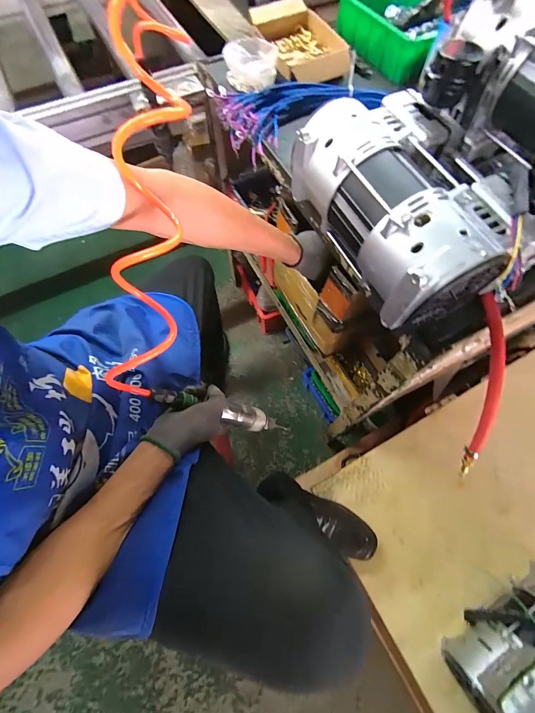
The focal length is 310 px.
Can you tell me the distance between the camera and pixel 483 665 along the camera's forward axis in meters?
0.494

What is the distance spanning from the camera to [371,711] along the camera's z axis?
0.778m

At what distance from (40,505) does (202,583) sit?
190mm

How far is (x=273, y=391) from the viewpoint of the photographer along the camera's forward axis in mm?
1180

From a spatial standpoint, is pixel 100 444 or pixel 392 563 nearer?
pixel 100 444

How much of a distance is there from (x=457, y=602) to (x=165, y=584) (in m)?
0.633

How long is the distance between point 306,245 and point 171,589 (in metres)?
0.558

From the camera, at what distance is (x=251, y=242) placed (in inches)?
18.39

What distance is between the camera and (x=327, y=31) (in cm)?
64.2

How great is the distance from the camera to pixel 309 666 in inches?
9.85

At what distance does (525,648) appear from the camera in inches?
19.71

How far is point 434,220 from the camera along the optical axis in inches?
12.82

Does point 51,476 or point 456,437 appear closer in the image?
point 51,476

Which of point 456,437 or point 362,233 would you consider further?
point 456,437

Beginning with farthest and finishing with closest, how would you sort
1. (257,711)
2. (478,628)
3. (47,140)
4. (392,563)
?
(257,711) > (392,563) > (478,628) > (47,140)

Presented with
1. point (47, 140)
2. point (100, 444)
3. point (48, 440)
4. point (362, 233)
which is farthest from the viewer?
point (100, 444)

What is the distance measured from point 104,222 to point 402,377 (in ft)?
1.430

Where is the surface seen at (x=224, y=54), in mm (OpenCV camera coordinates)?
(-85, -596, 608)

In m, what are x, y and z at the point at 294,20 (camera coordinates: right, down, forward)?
(0.056, -0.709, 0.649)

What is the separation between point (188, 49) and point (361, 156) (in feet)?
2.142

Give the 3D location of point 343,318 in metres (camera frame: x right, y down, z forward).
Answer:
(0.147, -0.073, 0.593)

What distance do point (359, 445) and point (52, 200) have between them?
3.155ft

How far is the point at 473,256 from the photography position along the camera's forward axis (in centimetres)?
30.4
